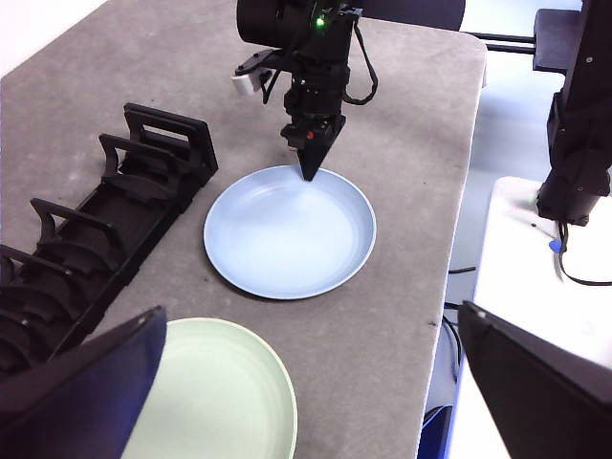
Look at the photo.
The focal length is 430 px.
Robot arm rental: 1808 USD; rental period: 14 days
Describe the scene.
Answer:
A grey tabletop holds two round plates, one light blue and one pale green, next to a black slotted rack. A black robot arm reaches down over the blue plate, and another dark arm is visible at the right above a white surface. The camera's own gripper fingers appear blurred at the lower edges.
Relative to my gripper, is the blue plate at [288, 234] on the left or the right?
Answer:
left
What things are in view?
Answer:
A light blue plate, a pale green plate, a black rack, black robot arms, dark gripper fingers, some cables and a grey tabletop are in view.
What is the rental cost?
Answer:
The rental cost is 1808 USD.
How much distance separates the camera from the blue plate at [288, 234] in centimetres?
Answer:
52.4cm
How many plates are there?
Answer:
There are two plates.
